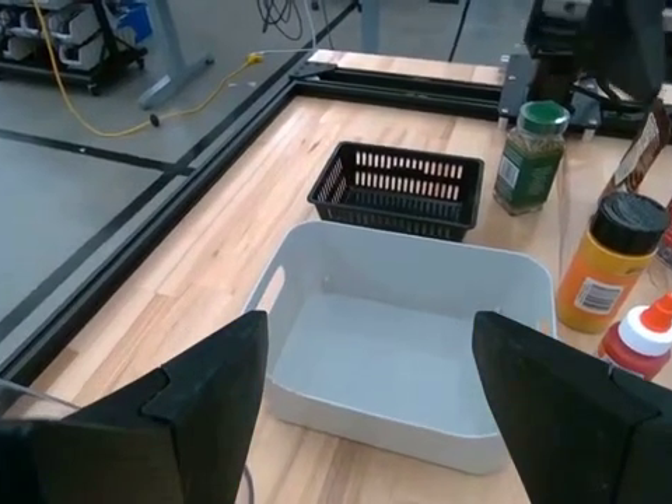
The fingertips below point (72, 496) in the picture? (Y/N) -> N
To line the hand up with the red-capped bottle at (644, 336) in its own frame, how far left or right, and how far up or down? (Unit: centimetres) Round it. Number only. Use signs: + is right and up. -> (+17, -8)
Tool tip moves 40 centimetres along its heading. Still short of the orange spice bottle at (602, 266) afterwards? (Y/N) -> N
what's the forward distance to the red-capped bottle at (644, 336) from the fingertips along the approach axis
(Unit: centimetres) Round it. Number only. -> 13
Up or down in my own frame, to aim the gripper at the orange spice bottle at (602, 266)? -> down
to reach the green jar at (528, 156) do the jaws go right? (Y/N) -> Y
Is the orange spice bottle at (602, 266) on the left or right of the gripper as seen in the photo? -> right
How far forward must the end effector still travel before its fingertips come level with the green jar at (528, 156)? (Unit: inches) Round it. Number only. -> 14
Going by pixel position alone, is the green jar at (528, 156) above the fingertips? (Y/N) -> Y
